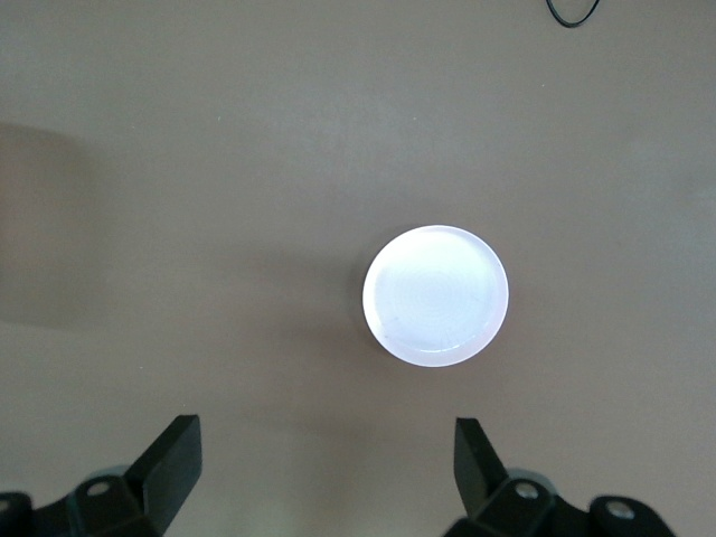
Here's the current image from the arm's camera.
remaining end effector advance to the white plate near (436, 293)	400 millimetres
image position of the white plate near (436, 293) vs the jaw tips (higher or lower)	higher
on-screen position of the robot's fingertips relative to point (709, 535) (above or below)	above
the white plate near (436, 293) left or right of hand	right
